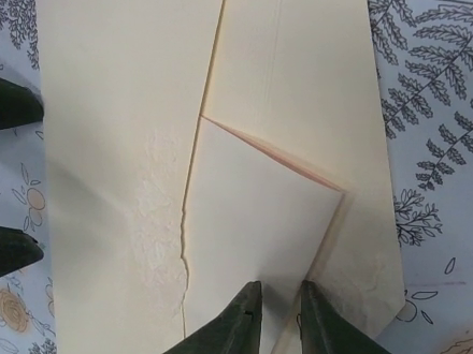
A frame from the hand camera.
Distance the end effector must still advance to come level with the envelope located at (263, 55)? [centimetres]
4.9 centimetres.
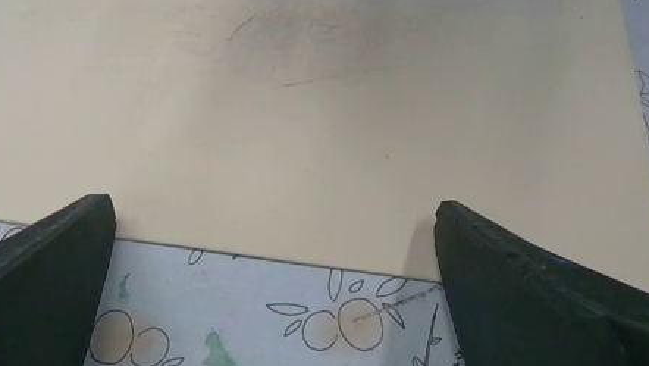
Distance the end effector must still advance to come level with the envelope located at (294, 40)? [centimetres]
6.0 centimetres.
